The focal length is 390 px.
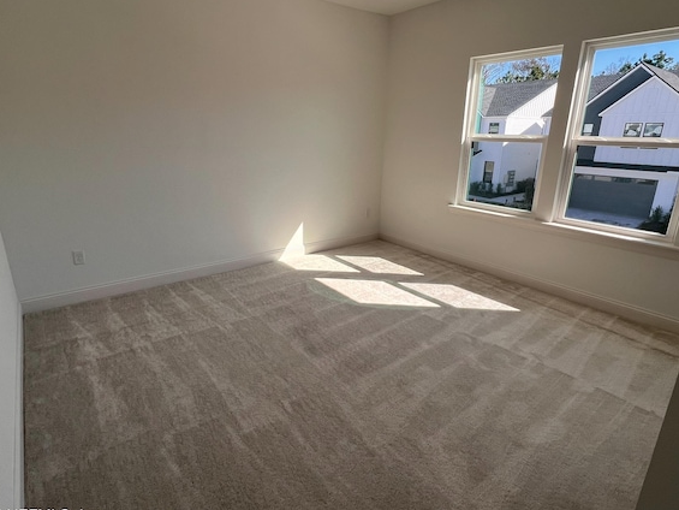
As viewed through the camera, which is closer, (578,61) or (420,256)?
(578,61)

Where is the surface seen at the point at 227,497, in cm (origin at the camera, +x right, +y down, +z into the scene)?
(-46, 99, 160)

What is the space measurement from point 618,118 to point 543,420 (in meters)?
2.42

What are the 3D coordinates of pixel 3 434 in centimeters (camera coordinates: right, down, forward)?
(-128, 68, 148)

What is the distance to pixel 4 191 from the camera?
9.06ft

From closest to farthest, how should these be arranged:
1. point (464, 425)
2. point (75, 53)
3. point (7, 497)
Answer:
point (7, 497), point (464, 425), point (75, 53)

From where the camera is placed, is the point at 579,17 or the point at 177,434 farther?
the point at 579,17

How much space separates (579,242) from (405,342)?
184cm

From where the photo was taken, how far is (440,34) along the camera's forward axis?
13.2ft

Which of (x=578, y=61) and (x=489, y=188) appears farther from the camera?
(x=489, y=188)

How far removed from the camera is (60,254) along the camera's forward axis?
3.08 meters

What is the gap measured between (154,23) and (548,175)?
139 inches

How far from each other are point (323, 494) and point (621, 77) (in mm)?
3522

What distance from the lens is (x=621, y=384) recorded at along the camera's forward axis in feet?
7.78

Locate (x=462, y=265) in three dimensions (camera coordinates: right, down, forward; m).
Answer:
(1.36, 0.11, 4.31)

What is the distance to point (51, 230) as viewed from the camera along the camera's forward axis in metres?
3.00

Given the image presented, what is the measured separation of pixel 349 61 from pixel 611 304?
3.50 meters

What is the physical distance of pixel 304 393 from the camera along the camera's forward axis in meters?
2.21

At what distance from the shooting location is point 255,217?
4.05 m

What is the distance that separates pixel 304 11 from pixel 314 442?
151 inches

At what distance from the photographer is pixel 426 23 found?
412cm

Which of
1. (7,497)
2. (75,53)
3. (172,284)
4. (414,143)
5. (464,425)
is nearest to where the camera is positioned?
(7,497)

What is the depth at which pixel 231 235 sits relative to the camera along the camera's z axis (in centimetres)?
394
